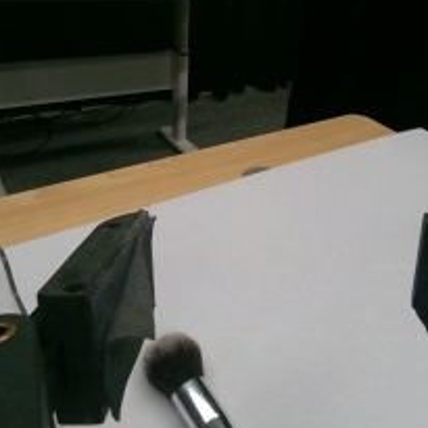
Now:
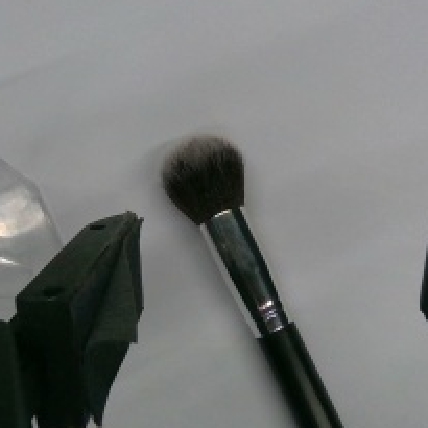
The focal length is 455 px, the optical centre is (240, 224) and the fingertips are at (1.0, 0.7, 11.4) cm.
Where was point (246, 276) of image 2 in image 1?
[210, 424]
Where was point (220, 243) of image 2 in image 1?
[187, 403]
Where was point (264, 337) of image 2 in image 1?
out of view
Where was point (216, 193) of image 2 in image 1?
[183, 367]
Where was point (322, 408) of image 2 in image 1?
out of view
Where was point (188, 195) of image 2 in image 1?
[164, 371]
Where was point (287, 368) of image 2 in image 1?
out of view
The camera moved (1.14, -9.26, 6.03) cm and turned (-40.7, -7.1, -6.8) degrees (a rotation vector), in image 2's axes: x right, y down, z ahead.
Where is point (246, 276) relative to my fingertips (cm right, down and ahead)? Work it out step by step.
In image 1: (210, 424)
Lens distortion: small
Without the rotation = (210, 424) rotated by (40.7, 7.1, 6.8) degrees = (266, 84)
Shift in y = 84 − 276 = -192 px
Pixels from centre = 84 − 224 = -140 px
Depth = (focal length × move down − pixels from centre × move ahead) / shift = (455 × (-9.26) − (-140) × 6.03) / (-192) = (-4213.3 − (-844.2)) / (-192) = -3369.1 / (-192) = 17.5 cm
Right of the camera = (x − centre x) × depth / focal length = (246 − 240) × 17.5 / 455 = 0.2 cm
Down from the camera = (y − centre y) × depth / focal length = (276 − 224) × 17.5 / 455 = 2.0 cm
Offset = (right, down, depth) − fingertips = (0.2, 2.0, 17.5) − (1.0, 0.7, 11.4) = (-0.8, 1.3, 6.1) cm
Between the fingers? no
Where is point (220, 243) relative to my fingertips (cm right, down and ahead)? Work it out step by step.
In image 1: (187, 403)
Lens distortion: small
Without the rotation = (187, 403) rotated by (40.7, 7.1, 6.8) degrees = (246, 62)
Shift in y = 62 − 243 = -181 px
Pixels from centre = 62 − 224 = -162 px
Depth = (focal length × move down − pixels from centre × move ahead) / shift = (455 × (-9.26) − (-162) × 6.03) / (-181) = (-4213.3 − (-976.86)) / (-181) = -3236.44 / (-181) = 17.9 cm
Right of the camera = (x − centre x) × depth / focal length = (220 − 240) × 17.9 / 455 = -0.8 cm
Down from the camera = (y − centre y) × depth / focal length = (243 − 224) × 17.9 / 455 = 0.7 cm
Offset = (right, down, depth) − fingertips = (-0.8, 0.7, 17.9) − (1.0, 0.7, 11.4) = (-1.8, 0.0, 6.5) cm
Between the fingers? no
